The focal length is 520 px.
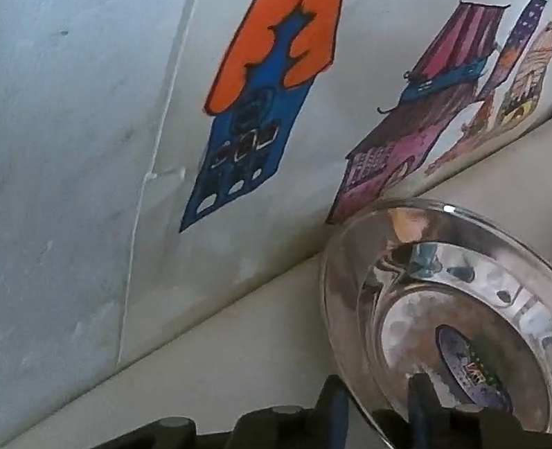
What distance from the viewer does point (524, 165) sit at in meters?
0.36

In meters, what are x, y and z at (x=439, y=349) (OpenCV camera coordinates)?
(0.065, 0.050, 0.196)

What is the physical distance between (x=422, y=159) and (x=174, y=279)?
147mm

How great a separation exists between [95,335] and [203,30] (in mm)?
90

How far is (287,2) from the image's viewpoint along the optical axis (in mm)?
106

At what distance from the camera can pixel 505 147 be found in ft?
1.22

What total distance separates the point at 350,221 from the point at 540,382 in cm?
10.7

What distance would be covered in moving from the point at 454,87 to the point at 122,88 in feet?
0.51

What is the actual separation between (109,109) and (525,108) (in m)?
0.31

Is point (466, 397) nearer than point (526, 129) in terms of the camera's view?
Yes

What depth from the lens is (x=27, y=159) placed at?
0.285 ft

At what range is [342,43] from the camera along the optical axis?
0.437 feet

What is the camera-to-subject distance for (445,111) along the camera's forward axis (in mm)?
222

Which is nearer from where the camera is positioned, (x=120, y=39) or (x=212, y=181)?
(x=120, y=39)

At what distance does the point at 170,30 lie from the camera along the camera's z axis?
0.09 metres

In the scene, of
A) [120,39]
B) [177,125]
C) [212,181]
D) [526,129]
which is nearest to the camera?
[120,39]

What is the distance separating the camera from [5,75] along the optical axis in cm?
7.2

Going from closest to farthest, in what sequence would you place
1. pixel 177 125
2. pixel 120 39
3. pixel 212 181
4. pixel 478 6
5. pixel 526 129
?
pixel 120 39 → pixel 177 125 → pixel 212 181 → pixel 478 6 → pixel 526 129

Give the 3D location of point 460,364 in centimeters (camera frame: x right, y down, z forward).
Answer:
(7.3, 5.7, 19.4)

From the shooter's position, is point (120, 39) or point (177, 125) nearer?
point (120, 39)

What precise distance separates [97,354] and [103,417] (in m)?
0.02

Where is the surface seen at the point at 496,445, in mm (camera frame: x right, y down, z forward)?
(37, 38, 77)

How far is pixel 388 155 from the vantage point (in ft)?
0.71
